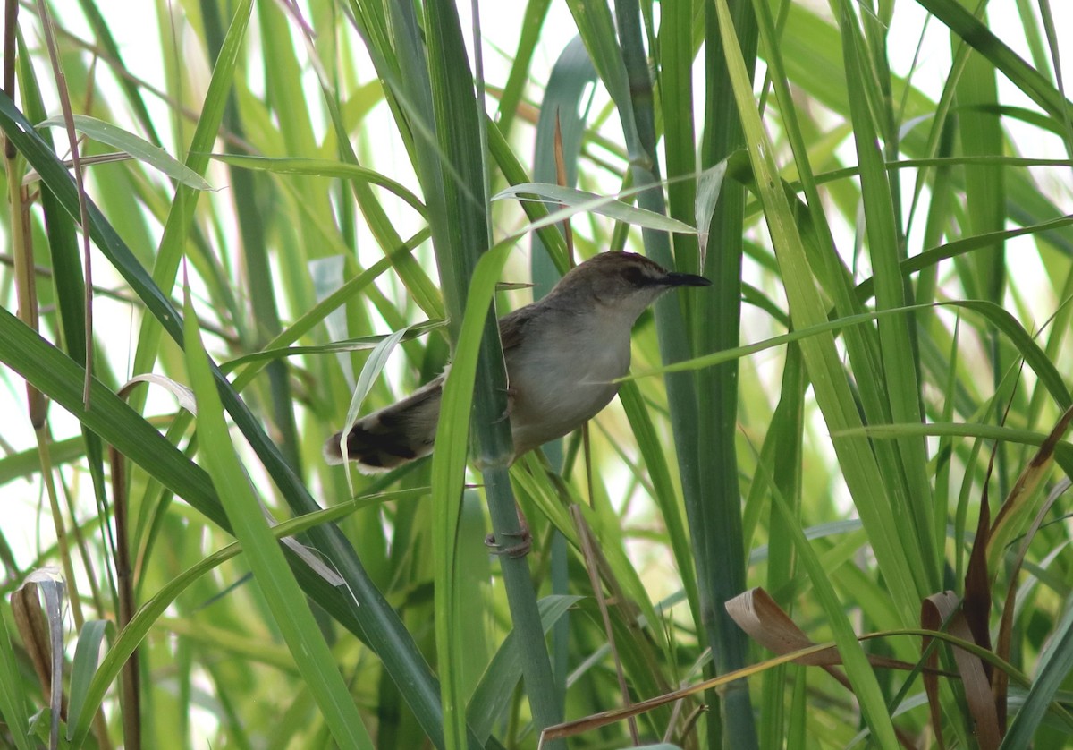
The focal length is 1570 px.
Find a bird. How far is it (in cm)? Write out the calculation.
Pixel: (536, 363)
Endpoints: (331, 464), (701, 276)
Apparent span = sqrt((701 - 331)^2 + (464 - 276)^2) = 415 px
Actual span ≈ 13.0 cm
Depth = focal length * actual span / apparent span = 1570 * 13.0 / 415 = 49.2 cm
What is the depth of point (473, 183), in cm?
33.2
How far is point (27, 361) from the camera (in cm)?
33.2
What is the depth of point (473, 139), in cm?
33.1
